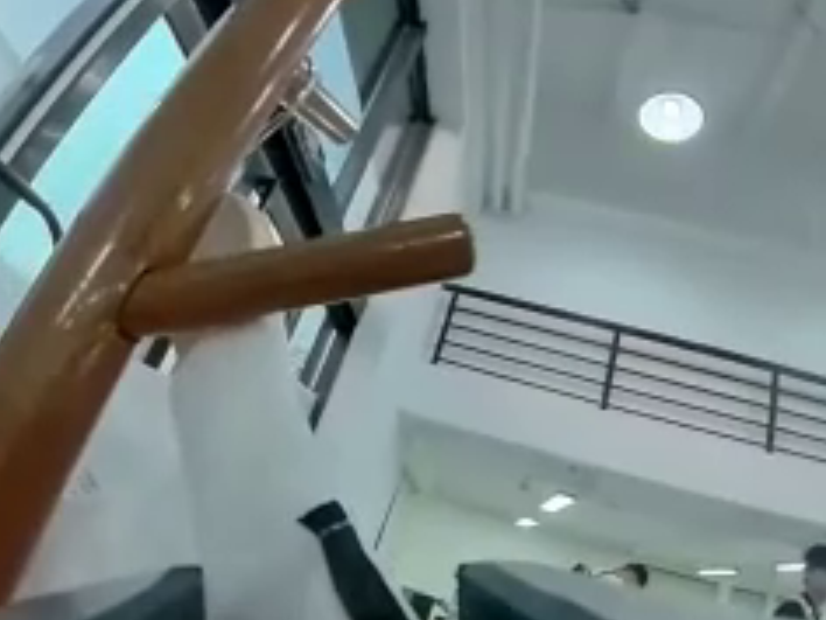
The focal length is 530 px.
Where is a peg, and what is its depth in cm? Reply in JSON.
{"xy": [288, 267], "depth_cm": 13.1}
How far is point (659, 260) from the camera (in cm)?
464.9
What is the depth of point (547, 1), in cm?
354.1
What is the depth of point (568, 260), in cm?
485.7
